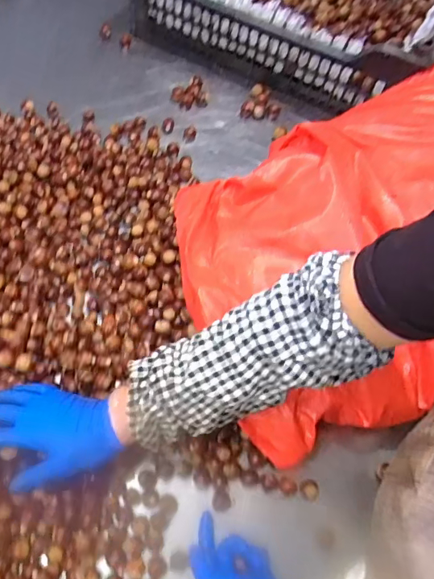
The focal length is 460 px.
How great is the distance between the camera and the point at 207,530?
0.521 meters

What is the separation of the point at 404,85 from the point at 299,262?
12.99 inches

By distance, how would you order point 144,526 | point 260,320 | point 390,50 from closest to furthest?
point 260,320 < point 144,526 < point 390,50

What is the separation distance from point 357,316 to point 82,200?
0.468m

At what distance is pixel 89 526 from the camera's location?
1.623 ft

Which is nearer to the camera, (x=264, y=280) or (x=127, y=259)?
(x=264, y=280)

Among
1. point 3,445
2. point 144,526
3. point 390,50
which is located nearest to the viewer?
point 3,445

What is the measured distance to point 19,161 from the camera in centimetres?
68.5

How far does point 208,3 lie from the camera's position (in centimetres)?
77.7

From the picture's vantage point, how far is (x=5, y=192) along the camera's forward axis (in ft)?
2.183

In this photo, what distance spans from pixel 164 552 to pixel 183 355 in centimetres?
25.1

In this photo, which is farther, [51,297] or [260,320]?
[51,297]

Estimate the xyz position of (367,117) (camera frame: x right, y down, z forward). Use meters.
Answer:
(0.206, -0.239, 0.717)

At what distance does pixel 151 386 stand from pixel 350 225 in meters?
0.311

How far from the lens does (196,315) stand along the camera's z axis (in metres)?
0.591

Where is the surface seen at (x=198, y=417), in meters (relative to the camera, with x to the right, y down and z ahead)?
(-0.020, 0.129, 0.451)

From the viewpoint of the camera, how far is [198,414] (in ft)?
1.476

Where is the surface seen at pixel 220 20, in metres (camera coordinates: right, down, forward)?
(-0.003, -0.431, 0.793)

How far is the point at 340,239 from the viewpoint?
58.5 cm

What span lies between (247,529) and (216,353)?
25.2 cm

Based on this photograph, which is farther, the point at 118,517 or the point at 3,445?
the point at 118,517

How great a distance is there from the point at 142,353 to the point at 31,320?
15.4 centimetres

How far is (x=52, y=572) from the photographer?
0.475 m
